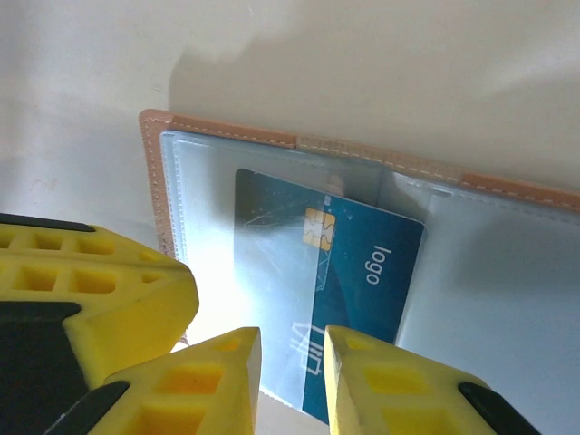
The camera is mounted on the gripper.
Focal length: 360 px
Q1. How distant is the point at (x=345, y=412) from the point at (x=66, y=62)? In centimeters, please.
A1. 15.5 centimeters.

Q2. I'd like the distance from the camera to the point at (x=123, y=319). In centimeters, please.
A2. 8.4 centimeters.

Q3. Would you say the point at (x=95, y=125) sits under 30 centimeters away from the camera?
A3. Yes.

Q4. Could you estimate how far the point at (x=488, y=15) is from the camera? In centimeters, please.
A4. 6.8 centimeters.

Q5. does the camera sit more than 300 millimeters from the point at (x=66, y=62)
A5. No.

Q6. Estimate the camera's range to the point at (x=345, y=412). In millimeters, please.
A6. 64 millimeters.

